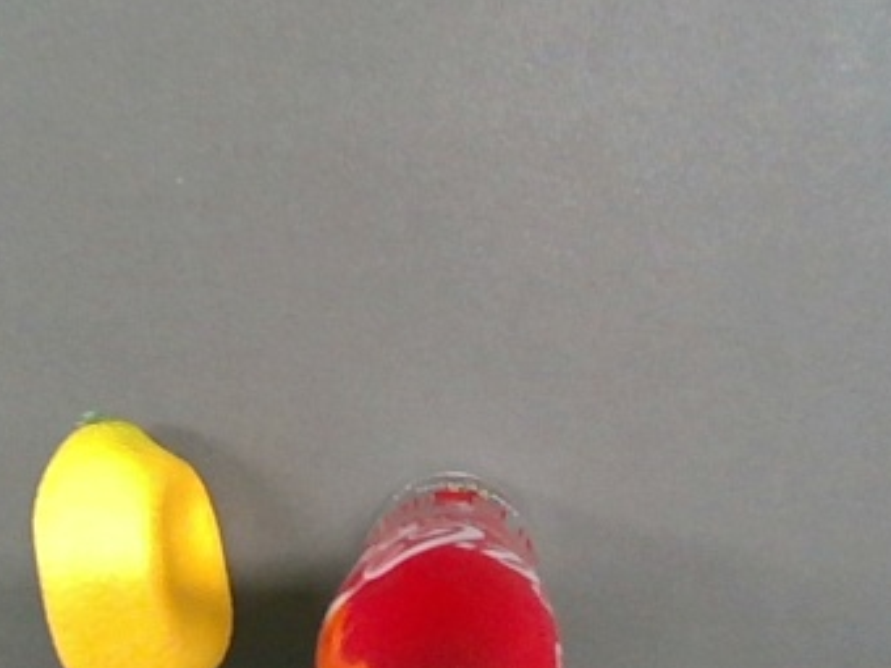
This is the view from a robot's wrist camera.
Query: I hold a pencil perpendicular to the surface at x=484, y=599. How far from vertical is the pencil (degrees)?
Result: about 75 deg
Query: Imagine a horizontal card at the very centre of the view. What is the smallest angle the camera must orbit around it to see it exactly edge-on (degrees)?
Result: about 89 deg
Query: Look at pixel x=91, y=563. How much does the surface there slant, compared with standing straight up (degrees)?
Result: about 80 deg
